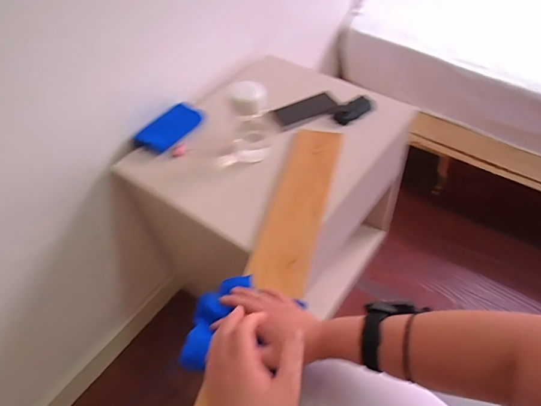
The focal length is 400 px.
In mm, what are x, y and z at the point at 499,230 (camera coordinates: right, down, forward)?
(768, 92, 1292)

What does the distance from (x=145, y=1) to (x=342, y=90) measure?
0.645 metres

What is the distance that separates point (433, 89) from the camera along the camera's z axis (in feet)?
4.397

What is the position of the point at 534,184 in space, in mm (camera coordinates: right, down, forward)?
(792, -55, 1149)

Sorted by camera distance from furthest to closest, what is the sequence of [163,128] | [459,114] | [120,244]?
[459,114] → [120,244] → [163,128]

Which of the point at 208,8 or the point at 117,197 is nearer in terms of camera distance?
the point at 117,197

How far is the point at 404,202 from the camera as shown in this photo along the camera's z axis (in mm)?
1407

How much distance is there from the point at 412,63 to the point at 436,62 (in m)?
0.085

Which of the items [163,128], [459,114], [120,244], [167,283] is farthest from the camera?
[459,114]

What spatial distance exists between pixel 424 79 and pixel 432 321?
113.7 cm

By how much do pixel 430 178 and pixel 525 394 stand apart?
1091mm

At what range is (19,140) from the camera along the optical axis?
109.1cm

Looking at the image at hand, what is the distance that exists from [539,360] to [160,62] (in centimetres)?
124.3

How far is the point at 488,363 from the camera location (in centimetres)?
37.5

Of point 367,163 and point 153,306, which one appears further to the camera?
point 153,306

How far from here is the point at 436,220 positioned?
4.497 ft

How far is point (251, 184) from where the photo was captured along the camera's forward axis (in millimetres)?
806

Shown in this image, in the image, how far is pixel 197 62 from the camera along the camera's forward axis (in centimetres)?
132.4

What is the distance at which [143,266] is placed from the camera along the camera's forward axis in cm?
112.8

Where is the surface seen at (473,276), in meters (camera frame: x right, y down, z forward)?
(0.638, 0.232, 1.216)

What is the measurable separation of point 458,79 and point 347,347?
1.090 meters

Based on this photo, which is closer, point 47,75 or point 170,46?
point 47,75

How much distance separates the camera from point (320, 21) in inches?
53.82
